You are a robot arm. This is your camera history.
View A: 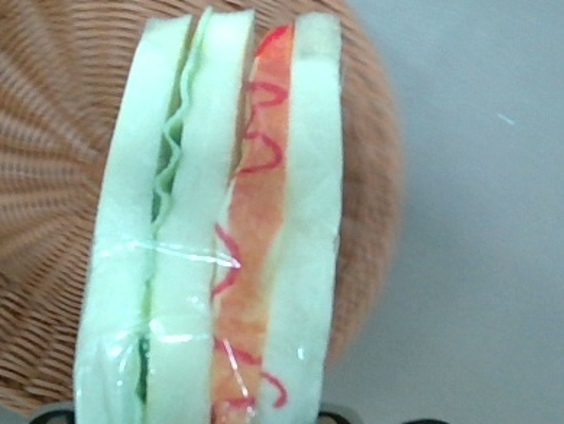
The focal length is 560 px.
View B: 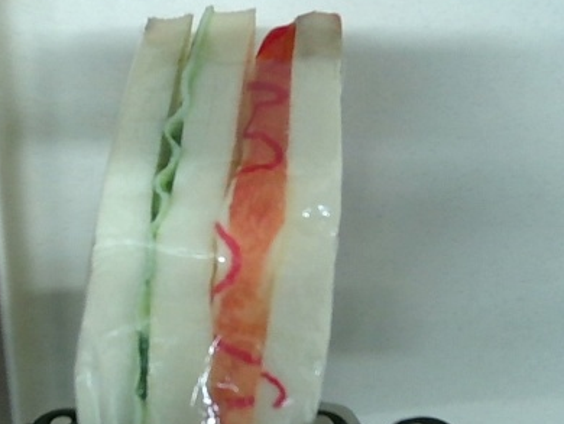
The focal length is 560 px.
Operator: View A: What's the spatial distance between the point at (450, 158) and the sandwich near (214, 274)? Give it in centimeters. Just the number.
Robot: 25.1
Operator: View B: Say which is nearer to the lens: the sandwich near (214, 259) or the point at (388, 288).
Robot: sandwich near (214, 259)
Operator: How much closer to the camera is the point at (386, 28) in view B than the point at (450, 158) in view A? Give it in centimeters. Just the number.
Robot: 14.3
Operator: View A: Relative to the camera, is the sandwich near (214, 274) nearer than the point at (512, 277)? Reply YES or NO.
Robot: YES
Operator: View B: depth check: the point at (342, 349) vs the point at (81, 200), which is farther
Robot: point at (342, 349)
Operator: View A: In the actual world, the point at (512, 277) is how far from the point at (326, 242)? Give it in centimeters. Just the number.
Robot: 27.1
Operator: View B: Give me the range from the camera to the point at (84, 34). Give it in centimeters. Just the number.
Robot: 16.5
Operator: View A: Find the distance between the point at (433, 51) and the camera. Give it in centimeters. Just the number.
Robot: 30.2
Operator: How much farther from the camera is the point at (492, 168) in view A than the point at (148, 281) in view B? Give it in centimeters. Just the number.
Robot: 21.4
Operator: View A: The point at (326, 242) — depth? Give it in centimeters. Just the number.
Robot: 9.8
